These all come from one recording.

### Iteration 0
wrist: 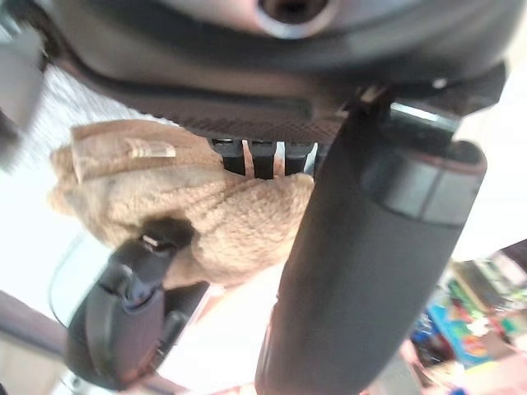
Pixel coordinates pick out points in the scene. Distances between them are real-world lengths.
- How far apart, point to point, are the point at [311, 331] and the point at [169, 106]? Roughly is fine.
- Around 3 inches, point to point.
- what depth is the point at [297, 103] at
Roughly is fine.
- Roughly 2 inches from the viewpoint.
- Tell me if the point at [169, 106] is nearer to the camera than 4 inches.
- yes
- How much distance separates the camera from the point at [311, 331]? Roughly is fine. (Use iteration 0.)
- 3 inches.
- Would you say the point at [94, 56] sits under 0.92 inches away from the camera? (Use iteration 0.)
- no

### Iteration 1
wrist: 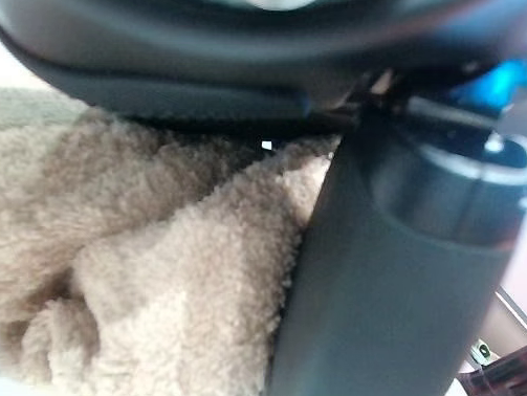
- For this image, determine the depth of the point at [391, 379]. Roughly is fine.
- It's roughly 2 inches from the lens.
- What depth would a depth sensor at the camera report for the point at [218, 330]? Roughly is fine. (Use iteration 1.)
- Close to 3 inches.
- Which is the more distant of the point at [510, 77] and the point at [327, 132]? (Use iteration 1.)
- The point at [327, 132], I'd say.
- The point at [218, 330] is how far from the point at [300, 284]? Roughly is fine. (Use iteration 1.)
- The distance is about 1 inch.
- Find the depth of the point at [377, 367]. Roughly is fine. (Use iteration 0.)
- Estimated at 3 inches.
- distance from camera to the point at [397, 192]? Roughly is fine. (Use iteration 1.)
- Around 2 inches.
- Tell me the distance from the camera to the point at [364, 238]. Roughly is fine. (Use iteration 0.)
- It's 2 inches away.
